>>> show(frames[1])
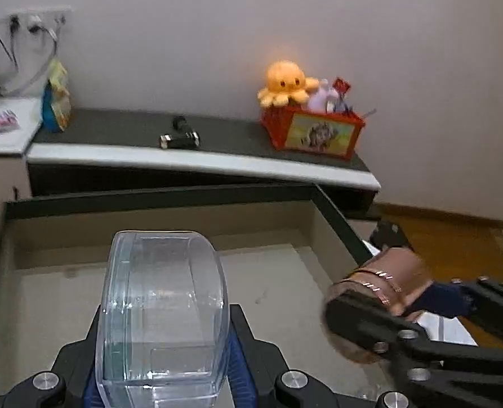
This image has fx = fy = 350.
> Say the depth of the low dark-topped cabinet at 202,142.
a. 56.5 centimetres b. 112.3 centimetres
b
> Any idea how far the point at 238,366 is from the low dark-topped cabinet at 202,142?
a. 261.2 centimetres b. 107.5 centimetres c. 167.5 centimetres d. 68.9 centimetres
b
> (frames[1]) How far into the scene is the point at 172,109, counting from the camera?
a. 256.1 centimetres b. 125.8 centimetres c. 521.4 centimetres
b
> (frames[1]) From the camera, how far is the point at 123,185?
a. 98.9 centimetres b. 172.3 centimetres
a
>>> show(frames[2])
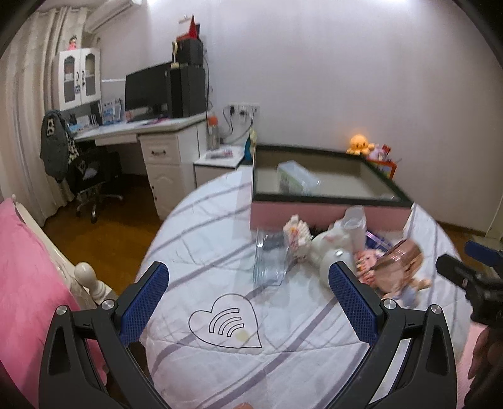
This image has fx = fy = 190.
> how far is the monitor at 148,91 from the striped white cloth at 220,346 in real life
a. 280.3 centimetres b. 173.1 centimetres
b
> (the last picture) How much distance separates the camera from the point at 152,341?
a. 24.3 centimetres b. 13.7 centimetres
b
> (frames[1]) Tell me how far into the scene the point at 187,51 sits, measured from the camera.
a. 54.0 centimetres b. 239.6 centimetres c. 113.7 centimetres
c
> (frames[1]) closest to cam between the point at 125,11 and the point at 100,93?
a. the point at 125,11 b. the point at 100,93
a
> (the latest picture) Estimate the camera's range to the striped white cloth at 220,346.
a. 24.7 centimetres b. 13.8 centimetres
b
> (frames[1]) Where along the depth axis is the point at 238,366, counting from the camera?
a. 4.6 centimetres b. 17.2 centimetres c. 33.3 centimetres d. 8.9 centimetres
d
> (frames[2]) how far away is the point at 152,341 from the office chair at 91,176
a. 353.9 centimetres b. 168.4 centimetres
b
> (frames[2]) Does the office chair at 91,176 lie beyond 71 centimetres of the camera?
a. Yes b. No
a
